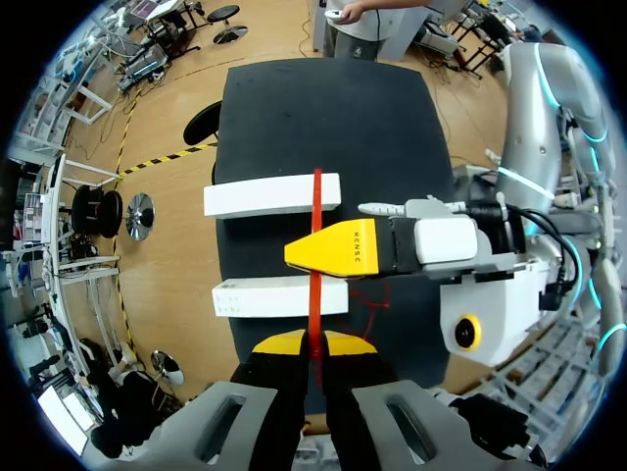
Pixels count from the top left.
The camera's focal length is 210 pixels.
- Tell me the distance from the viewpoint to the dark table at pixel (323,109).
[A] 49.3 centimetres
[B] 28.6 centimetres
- A
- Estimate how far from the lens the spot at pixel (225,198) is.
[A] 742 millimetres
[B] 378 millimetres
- B
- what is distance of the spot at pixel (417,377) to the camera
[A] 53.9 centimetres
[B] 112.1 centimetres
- A
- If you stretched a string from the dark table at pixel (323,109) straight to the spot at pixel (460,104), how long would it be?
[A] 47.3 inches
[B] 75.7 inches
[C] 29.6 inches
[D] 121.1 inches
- B
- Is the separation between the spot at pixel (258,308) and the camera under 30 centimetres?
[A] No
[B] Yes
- A
